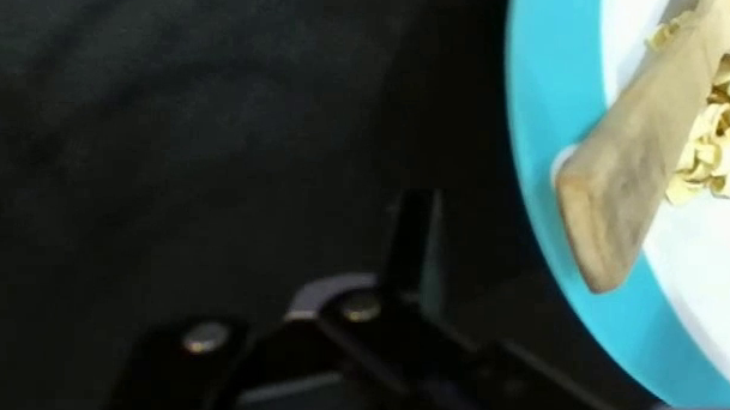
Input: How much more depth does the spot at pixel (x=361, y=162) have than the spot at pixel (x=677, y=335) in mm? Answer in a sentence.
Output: I'd say 130 mm.
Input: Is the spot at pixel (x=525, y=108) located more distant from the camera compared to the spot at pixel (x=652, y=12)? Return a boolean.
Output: false
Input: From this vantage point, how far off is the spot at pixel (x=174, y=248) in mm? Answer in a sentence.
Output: Its depth is about 335 mm.
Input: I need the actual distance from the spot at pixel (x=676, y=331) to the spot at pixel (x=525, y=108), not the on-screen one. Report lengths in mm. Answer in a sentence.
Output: That's roughly 73 mm.
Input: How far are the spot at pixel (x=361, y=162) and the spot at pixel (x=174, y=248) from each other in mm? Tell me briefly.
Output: Best guess: 75 mm.
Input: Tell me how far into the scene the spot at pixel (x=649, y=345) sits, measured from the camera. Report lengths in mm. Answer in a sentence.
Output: The spot at pixel (x=649, y=345) sits about 222 mm away.
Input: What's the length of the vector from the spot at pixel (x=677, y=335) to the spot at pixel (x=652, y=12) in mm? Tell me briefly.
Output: Approximately 191 mm.
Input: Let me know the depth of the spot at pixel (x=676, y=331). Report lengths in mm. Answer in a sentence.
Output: The camera is 221 mm from the spot at pixel (x=676, y=331).
